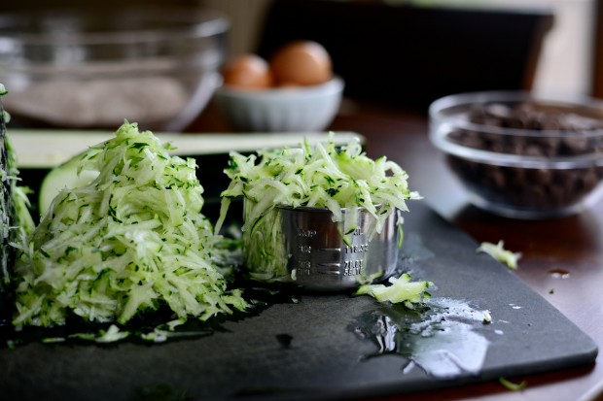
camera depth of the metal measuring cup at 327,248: 0.635 m
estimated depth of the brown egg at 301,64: 1.047 m
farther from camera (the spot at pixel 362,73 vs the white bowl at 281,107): the spot at pixel 362,73
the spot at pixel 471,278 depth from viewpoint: 0.667 m
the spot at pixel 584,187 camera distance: 0.788 m
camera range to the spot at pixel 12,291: 0.612 m
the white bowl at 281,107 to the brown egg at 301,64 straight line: 0.068 m
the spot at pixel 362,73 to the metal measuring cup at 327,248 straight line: 0.692 m
